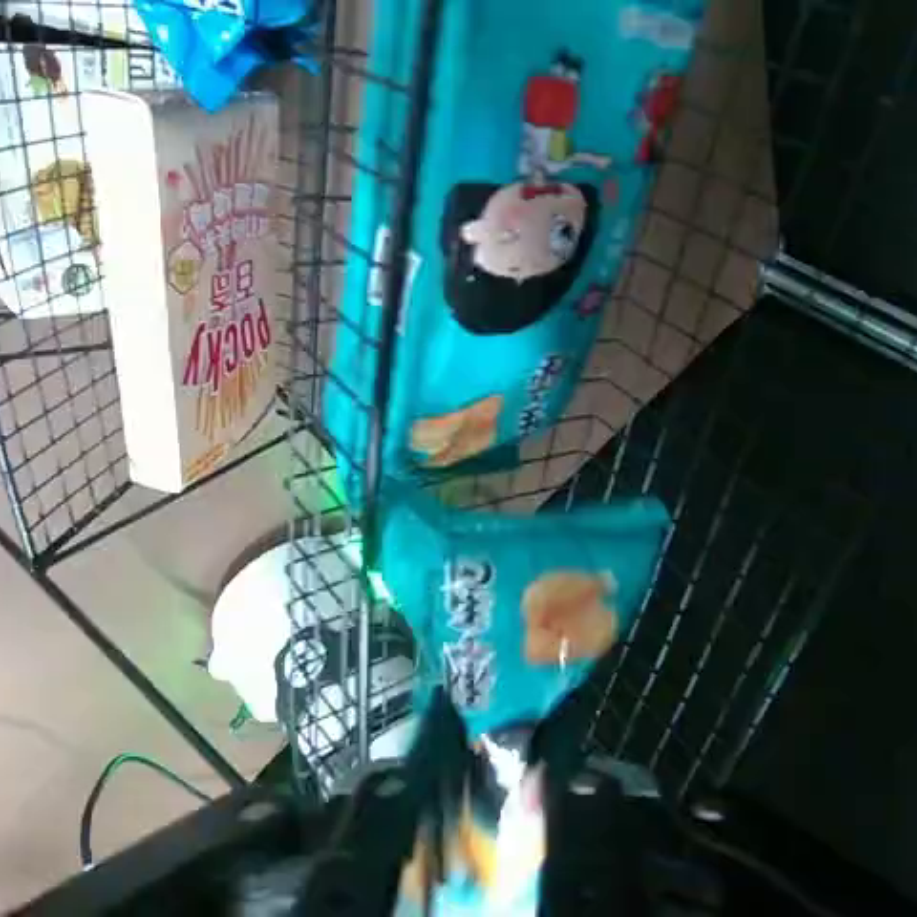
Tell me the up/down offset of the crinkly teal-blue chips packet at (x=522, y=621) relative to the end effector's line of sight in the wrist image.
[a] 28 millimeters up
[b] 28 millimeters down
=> a
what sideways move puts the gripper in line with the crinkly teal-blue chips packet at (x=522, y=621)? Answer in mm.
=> 3 millimeters to the right
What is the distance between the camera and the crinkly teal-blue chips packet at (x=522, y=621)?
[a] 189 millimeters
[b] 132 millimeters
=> b
